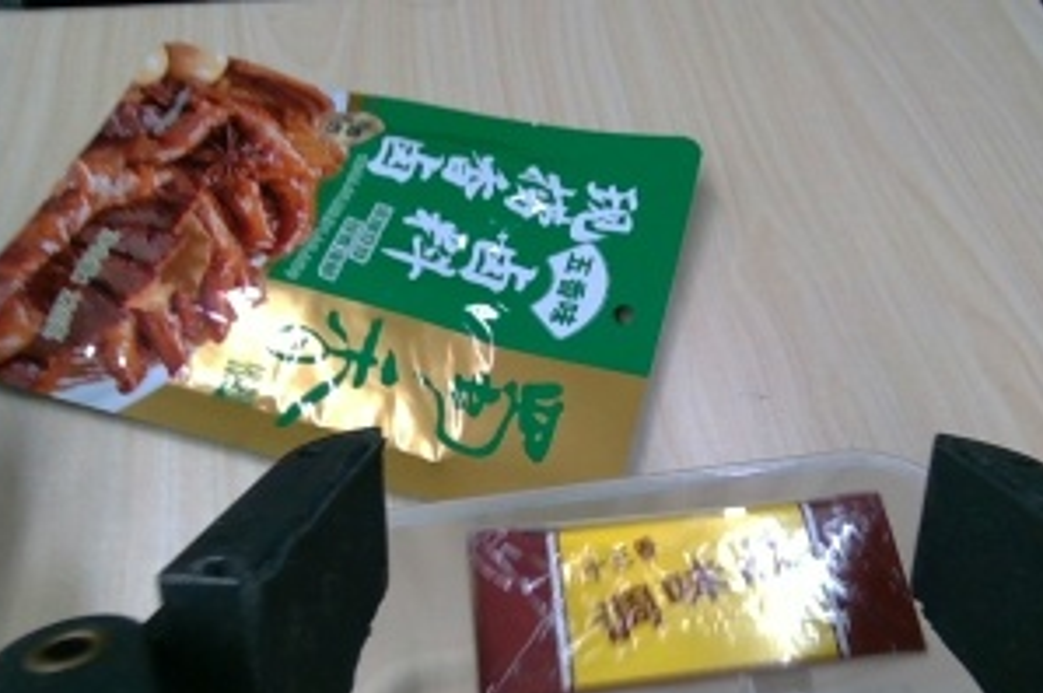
Tip to tip, the green packet @ (x=306, y=260) measures about 8.9 in.
The true width of the small packet @ (x=631, y=603) is 0.8 in.
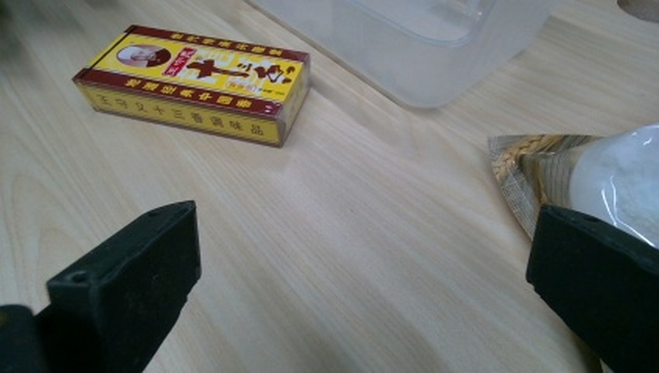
Tip to tip, the box @ (x=218, y=86) measures about 4.8 in.
